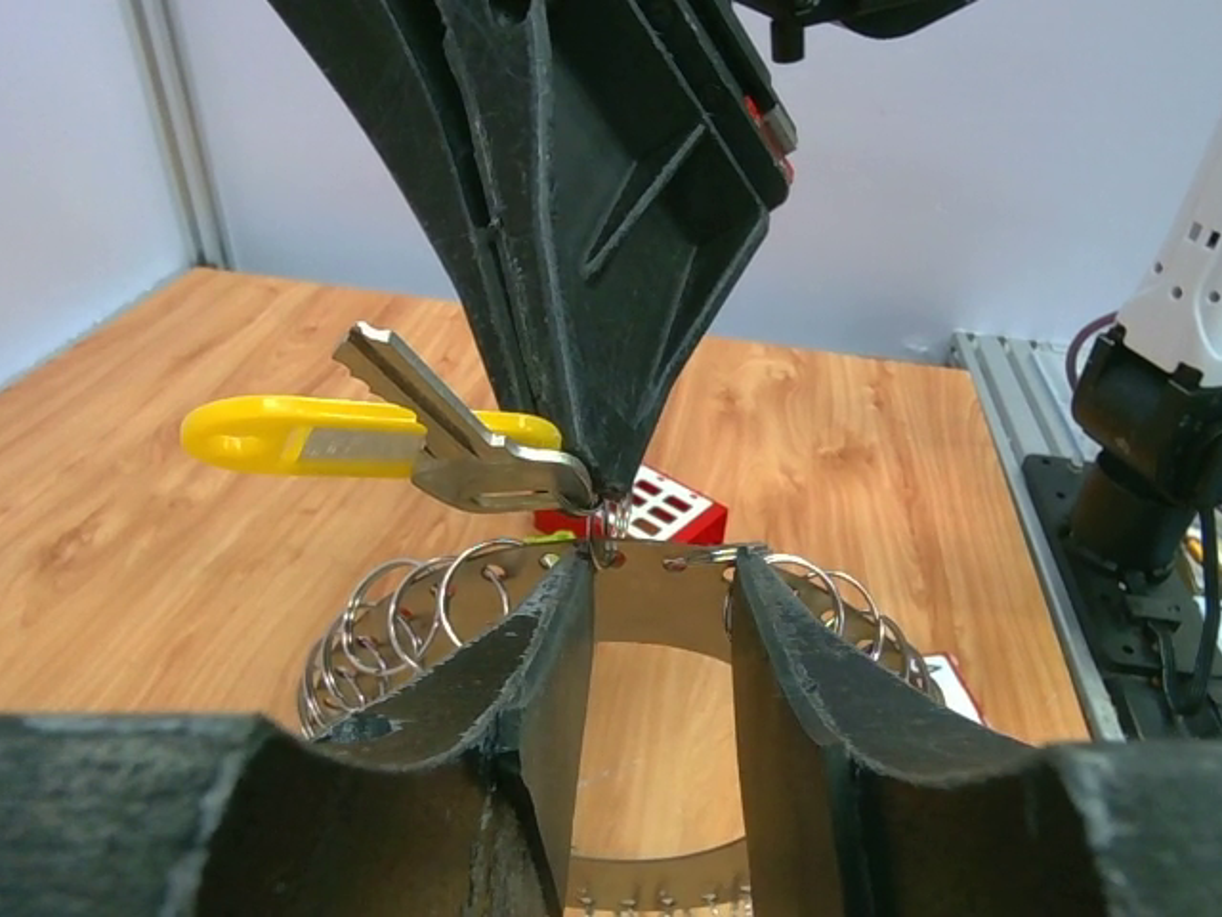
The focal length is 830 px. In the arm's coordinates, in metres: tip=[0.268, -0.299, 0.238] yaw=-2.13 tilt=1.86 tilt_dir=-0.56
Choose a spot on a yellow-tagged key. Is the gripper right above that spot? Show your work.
Yellow-tagged key: pixel (266, 434)
Spot straight below the gripper: below the image
Offset right in the image: about -0.051 m
Offset up in the image: about -0.028 m (measured in the arm's xy plane; from this camera angle, the point appears above the landing spot)
Image right, in the arm's axes = (cos(yaw), sin(yaw)) = (cos(-2.13), sin(-2.13)) = (-0.531, -0.848)
Image up, in the arm's axes = (-sin(yaw), cos(yaw)) = (0.848, -0.531)
Move = offset right * image right + offset up * image up = -0.051 * (-0.531, -0.848) + (-0.028) * (0.848, -0.531) = (0.003, 0.058) m
Target = tip + move = (0.268, -0.299) + (0.003, 0.058) = (0.271, -0.241) m
Length of the move = sqrt(0.003^2 + 0.058^2) = 0.058 m
Lined up (within 0.02 m)? 0.058 >= 0.02, so no
